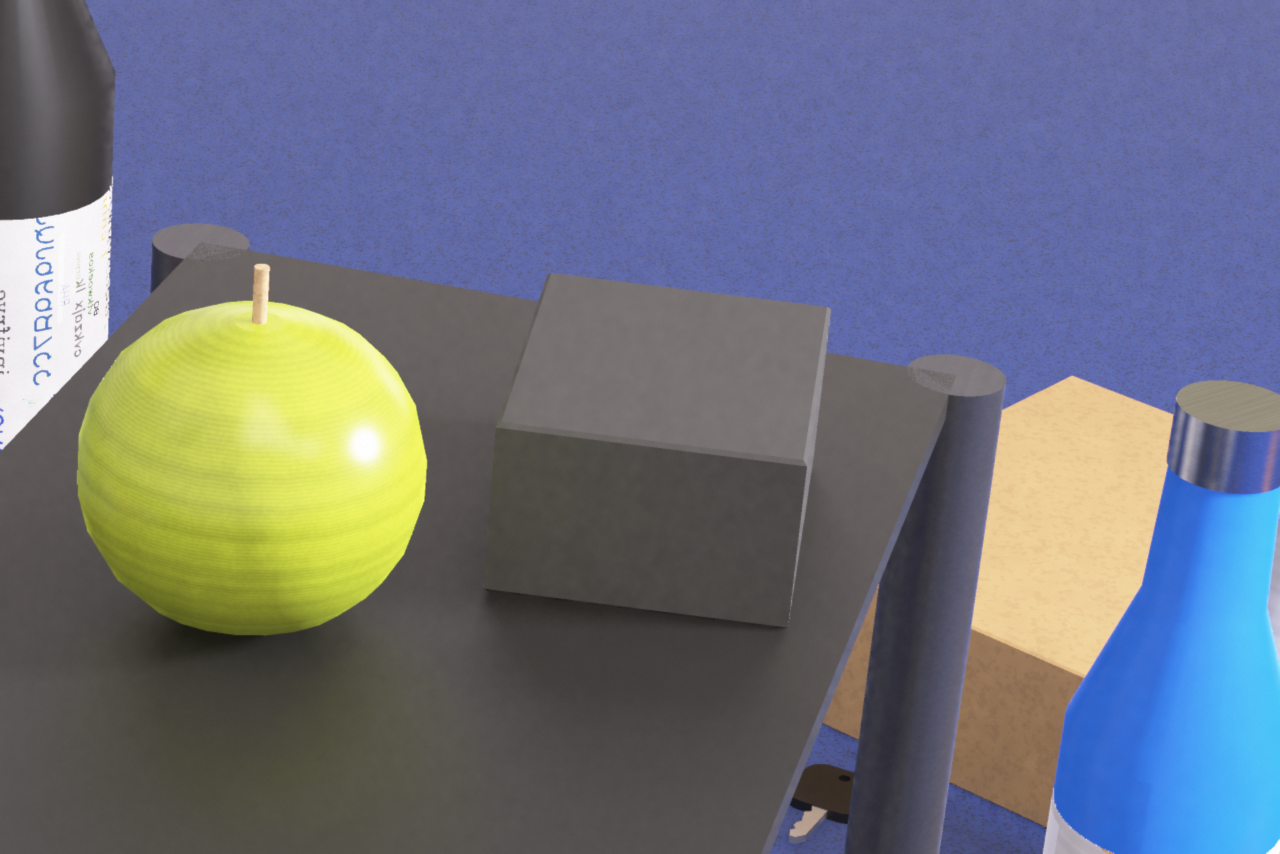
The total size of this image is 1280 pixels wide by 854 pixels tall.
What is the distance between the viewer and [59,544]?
67.6cm

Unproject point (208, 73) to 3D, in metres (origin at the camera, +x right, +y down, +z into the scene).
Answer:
(-0.200, -0.164, 1.740)

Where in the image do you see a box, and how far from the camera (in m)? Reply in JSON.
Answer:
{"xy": [657, 451], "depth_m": 0.658}

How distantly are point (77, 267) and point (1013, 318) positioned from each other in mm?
495

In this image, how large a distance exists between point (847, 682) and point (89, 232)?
0.934ft

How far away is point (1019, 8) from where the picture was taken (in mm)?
1933

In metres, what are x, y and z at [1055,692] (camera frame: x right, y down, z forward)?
(0.130, 0.083, 1.169)

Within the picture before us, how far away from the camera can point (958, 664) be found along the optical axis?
80.1 centimetres

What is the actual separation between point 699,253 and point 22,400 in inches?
17.96

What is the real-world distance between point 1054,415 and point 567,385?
2.224 ft

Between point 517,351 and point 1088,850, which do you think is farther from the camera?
point 1088,850

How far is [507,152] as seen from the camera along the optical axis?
5.520 feet

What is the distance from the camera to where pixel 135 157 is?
1.64m

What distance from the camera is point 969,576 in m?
0.79

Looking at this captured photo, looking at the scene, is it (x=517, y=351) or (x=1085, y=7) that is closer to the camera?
(x=517, y=351)

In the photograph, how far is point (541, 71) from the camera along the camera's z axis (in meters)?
1.78

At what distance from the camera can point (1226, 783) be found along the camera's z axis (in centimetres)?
94.1

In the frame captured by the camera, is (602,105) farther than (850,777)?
Yes
